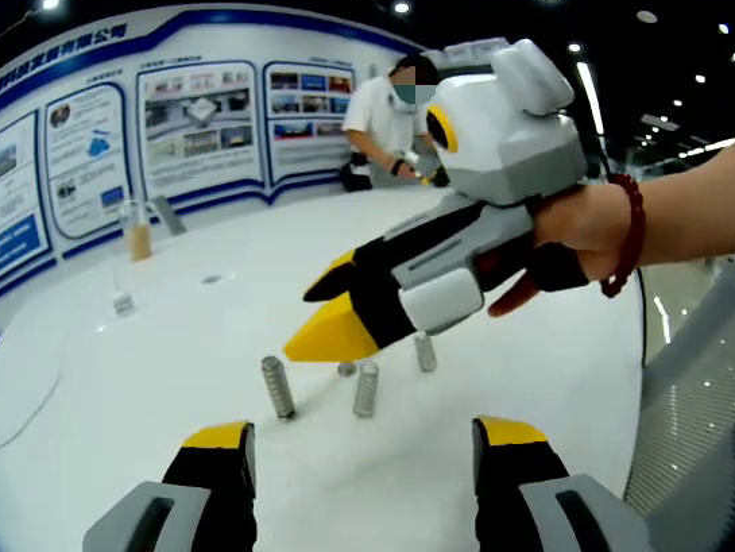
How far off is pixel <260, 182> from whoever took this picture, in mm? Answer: 2121 millimetres
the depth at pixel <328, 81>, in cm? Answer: 218.5 centimetres
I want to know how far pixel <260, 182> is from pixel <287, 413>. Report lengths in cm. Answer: 225.7 centimetres
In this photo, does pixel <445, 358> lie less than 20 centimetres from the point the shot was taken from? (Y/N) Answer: N
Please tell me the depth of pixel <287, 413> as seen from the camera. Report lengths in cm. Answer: 19.5 centimetres
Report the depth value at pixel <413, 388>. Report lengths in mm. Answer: 225 millimetres
